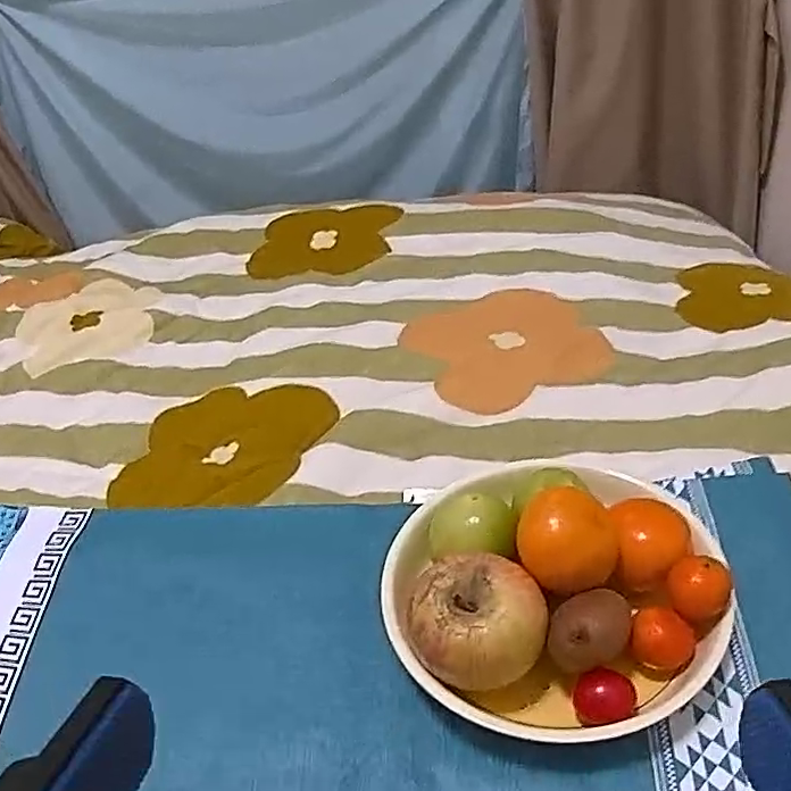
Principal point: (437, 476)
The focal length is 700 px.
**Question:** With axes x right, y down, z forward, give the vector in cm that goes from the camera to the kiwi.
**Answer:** (6.9, 6.7, 32.6)

